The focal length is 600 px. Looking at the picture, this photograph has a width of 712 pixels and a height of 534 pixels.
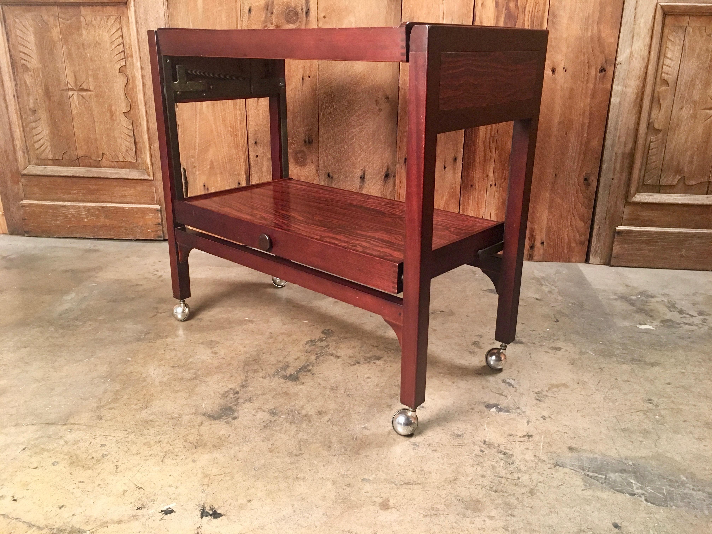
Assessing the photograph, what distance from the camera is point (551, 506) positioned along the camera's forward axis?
46.9 inches

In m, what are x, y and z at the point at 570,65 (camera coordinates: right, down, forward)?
(0.80, -0.75, 2.25)

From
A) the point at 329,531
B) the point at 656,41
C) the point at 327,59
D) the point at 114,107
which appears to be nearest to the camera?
the point at 329,531

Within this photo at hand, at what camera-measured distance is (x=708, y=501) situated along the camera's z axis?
3.95 ft

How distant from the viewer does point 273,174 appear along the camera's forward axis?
7.28 feet

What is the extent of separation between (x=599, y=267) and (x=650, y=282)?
212mm

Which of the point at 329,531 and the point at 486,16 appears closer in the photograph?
the point at 329,531

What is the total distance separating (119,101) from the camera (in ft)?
8.43

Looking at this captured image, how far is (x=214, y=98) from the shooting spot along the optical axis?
6.23ft

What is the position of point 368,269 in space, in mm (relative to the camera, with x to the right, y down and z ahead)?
(29, 5, 1372)

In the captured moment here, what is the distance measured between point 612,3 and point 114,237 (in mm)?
2258

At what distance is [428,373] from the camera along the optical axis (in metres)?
1.68

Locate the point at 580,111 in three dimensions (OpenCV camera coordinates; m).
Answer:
(0.85, -0.59, 2.29)

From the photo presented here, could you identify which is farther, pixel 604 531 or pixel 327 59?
pixel 327 59

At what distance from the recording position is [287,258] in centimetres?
158

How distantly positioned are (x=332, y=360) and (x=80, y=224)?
5.30 ft

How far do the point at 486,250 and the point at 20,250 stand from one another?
2.08 meters

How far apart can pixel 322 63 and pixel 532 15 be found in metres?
0.80

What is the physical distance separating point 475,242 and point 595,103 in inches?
44.7

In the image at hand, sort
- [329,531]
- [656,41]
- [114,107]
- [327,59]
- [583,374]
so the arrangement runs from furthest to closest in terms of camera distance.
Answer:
1. [114,107]
2. [656,41]
3. [583,374]
4. [327,59]
5. [329,531]

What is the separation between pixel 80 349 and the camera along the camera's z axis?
5.85 ft

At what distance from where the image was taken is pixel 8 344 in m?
1.81
